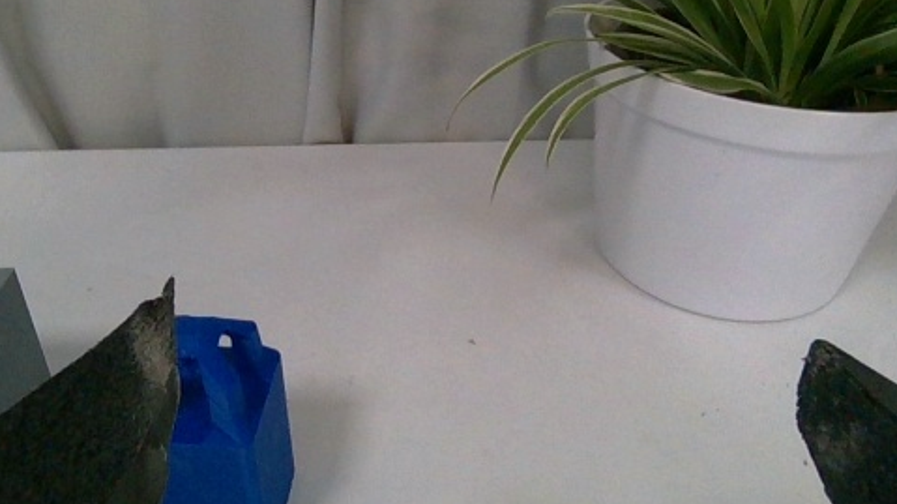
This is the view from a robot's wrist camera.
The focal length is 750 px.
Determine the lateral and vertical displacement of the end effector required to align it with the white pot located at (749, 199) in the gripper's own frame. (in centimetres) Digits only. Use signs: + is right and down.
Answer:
(15.1, 11.1)
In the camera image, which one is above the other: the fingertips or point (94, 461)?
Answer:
the fingertips
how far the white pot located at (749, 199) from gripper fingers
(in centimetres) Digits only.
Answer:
29.4
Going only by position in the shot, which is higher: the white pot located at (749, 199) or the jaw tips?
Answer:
the white pot located at (749, 199)
